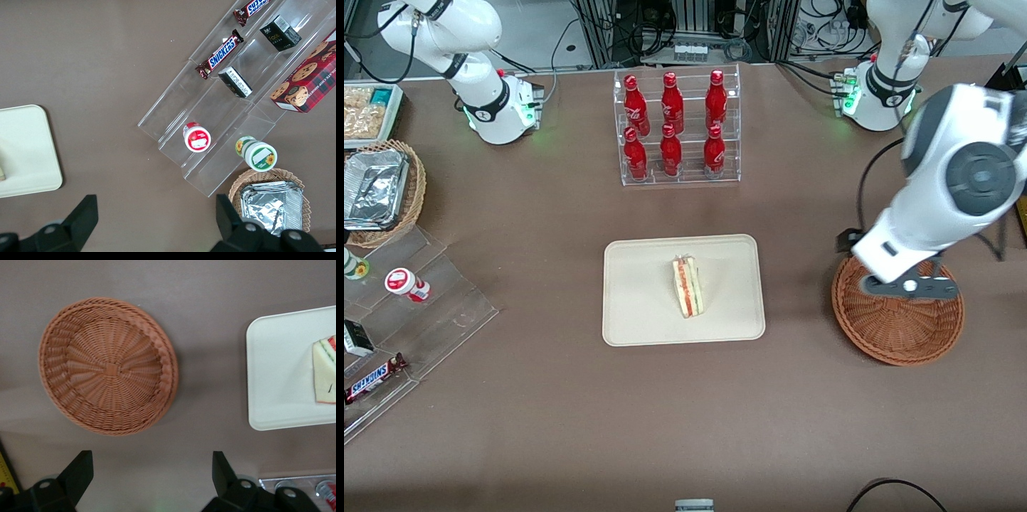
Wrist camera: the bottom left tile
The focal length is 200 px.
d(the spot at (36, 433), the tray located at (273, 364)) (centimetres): 62.3
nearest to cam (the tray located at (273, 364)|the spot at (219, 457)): spot at (219, 457)
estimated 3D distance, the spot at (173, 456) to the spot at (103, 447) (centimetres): 19.0
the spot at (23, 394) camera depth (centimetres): 50.7
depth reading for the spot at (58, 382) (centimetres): 45.5
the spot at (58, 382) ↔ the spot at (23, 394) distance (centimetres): 13.3
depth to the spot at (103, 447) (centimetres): 54.8
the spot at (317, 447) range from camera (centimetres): 51.4
